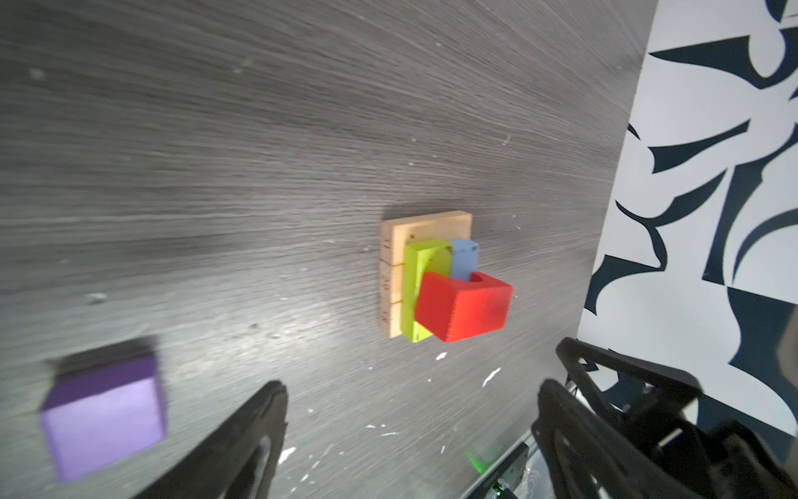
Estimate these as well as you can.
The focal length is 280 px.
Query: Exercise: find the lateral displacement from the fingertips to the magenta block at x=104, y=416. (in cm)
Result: Left 11.0 cm.
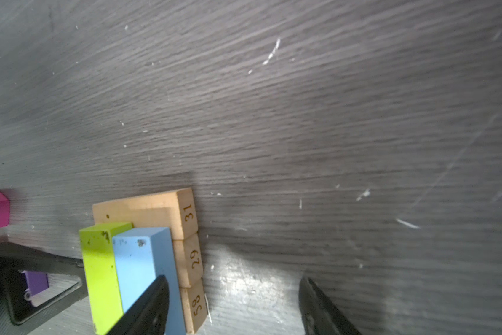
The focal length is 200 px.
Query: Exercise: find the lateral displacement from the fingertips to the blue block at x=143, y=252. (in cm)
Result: Left 4.4 cm.
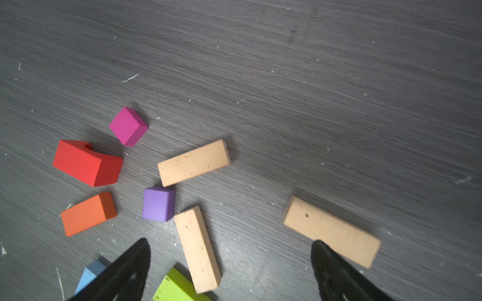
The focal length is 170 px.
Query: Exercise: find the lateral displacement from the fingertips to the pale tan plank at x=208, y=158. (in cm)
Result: Left 2.2 cm.
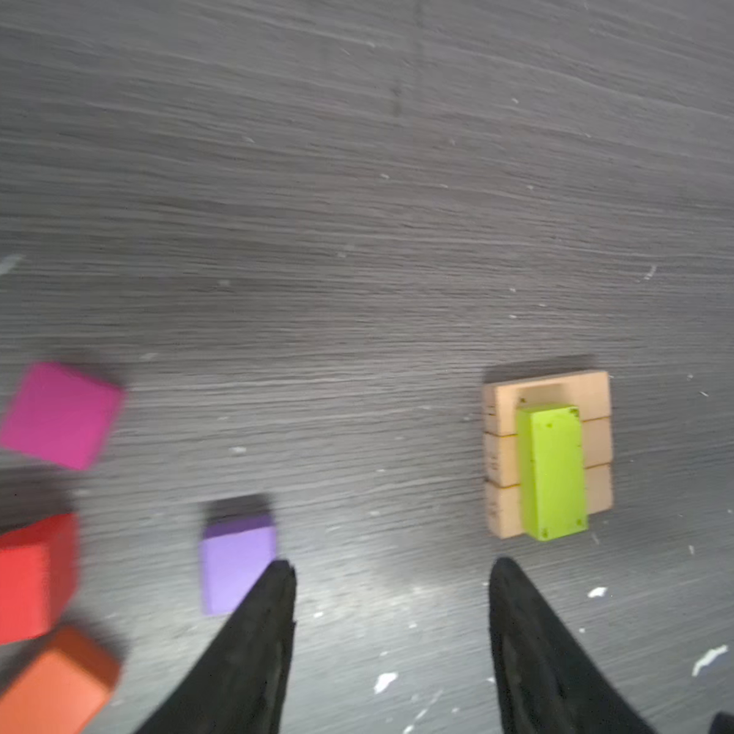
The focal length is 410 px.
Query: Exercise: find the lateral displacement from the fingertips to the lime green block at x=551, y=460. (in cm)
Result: Right 8.3 cm.
